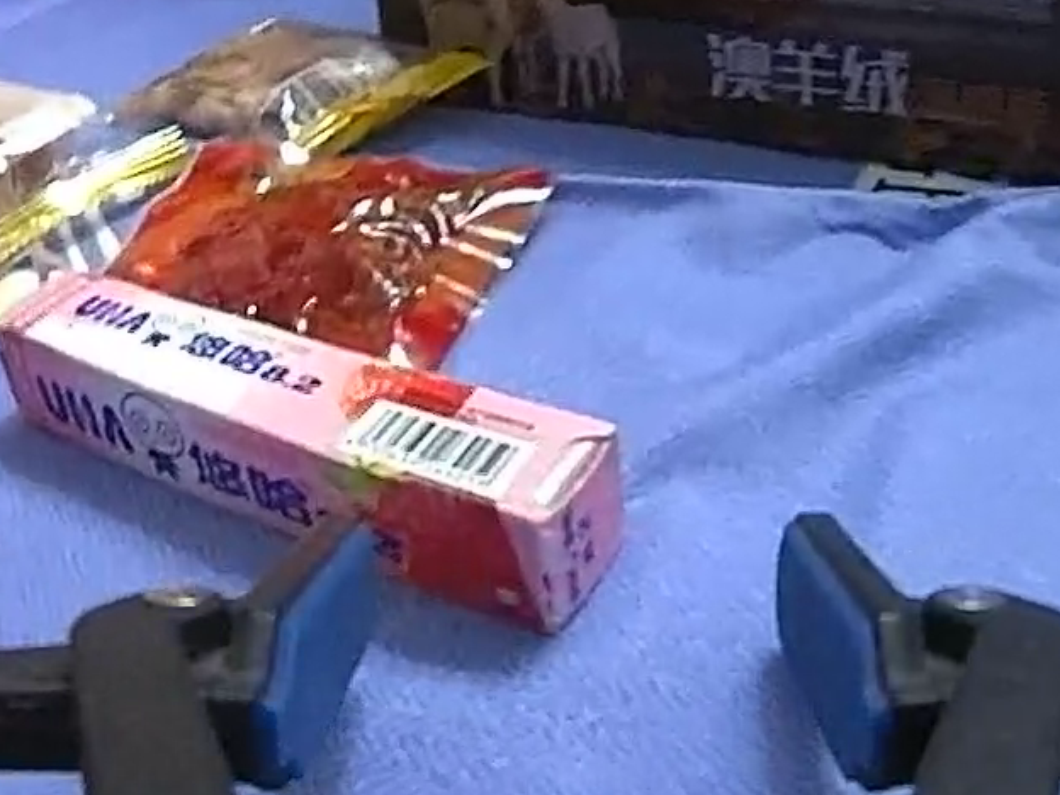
Input: Which image direction, right or left, takes a centred tool toward the pink candy box at (313, 442)?
Output: left
Input: To grab the pink candy box at (313, 442), should the gripper move toward the right or left side of the image?
Output: left
Input: To drag the red snack packet at (332, 240) toward the centre of the photo, which way should it be pulled, left or right?
Output: right
